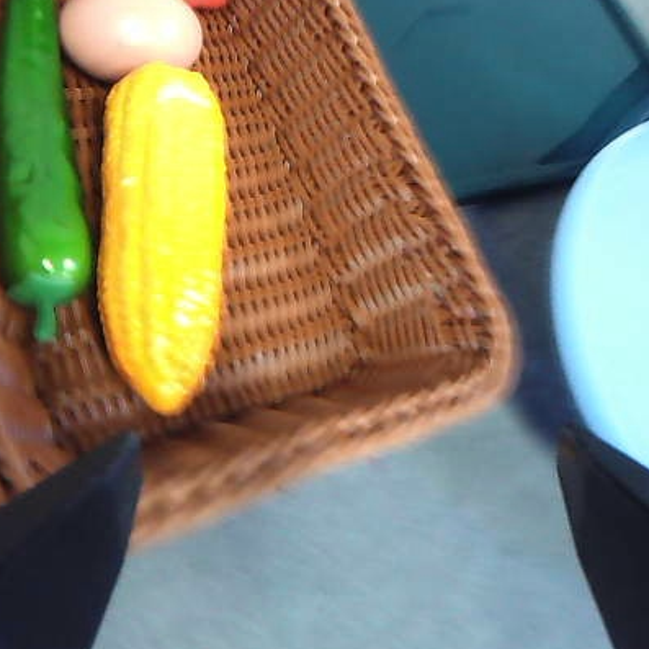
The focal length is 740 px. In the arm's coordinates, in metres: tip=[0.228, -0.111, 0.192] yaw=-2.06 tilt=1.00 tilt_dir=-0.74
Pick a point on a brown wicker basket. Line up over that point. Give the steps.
Brown wicker basket: at (373, 286)
Spot straight below the gripper: (177, 620)
Error right in the image ≈ 0.062 m
Error up in the image ≈ 0.132 m
Image right, in the arm's axes = (cos(yaw), sin(yaw)) = (cos(-2.06), sin(-2.06)) = (-0.470, -0.883)
Image up, in the arm's axes = (-sin(yaw), cos(yaw)) = (0.883, -0.470)
Move = error right × image right + error up × image up = 0.062 × (-0.470, -0.883) + 0.132 × (0.883, -0.470) = (0.087, -0.117) m
Target = tip + move = (0.228, -0.111) + (0.087, -0.117) = (0.315, -0.228) m
Length of the move = √(0.087² + (-0.117)²) = 0.146 m
Lined up before moving (within 0.02 m)? 0.146 ≥ 0.02, so no
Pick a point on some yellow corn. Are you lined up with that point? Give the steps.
Yellow corn: at (164, 252)
Spot straight below the gripper: (177, 620)
Error right in the image ≈ -0.030 m
Error up in the image ≈ 0.107 m
Image right, in the arm's axes = (cos(yaw), sin(yaw)) = (cos(-2.06), sin(-2.06)) = (-0.470, -0.883)
Image up, in the arm's axes = (-sin(yaw), cos(yaw)) = (0.883, -0.470)
Move = error right × image right + error up × image up = -0.030 × (-0.470, -0.883) + 0.107 × (0.883, -0.470) = (0.109, -0.024) m
Target = tip + move = (0.228, -0.111) + (0.109, -0.024) = (0.337, -0.135) m
Length of the move = √(0.109² + (-0.024)²) = 0.112 m
Lined up (within 0.02 m)? 0.112 ≥ 0.02, so no
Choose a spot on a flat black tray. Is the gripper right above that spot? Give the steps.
Flat black tray: at (520, 72)
Spot straight below the gripper: (177, 620)
Error right in the image ≈ 0.176 m
Error up in the image ≈ 0.332 m
Image right, in the arm's axes = (cos(yaw), sin(yaw)) = (cos(-2.06), sin(-2.06)) = (-0.470, -0.883)
Image up, in the arm's axes = (-sin(yaw), cos(yaw)) = (0.883, -0.470)
Move = error right × image right + error up × image up = 0.176 × (-0.470, -0.883) + 0.332 × (0.883, -0.470) = (0.210, -0.311) m
Target = tip + move = (0.228, -0.111) + (0.210, -0.311) = (0.438, -0.422) m
Length of the move = √(0.210² + (-0.311)²) = 0.375 m
Lined up (within 0.02 m)? 0.375 ≥ 0.02, so no
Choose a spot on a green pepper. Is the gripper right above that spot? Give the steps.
Green pepper: at (38, 154)
Spot straight below the gripper: (177, 620)
Error right in the image ≈ -0.079 m
Error up in the image ≈ 0.145 m
Image right, in the arm's axes = (cos(yaw), sin(yaw)) = (cos(-2.06), sin(-2.06)) = (-0.470, -0.883)
Image up, in the arm's axes = (-sin(yaw), cos(yaw)) = (0.883, -0.470)
Move = error right × image right + error up × image up = -0.079 × (-0.470, -0.883) + 0.145 × (0.883, -0.470) = (0.165, 0.002) m
Target = tip + move = (0.228, -0.111) + (0.165, 0.002) = (0.393, -0.109) m
Length of the move = √(0.165² + 0.002²) = 0.165 m
Lined up (within 0.02 m)? 0.165 ≥ 0.02, so no
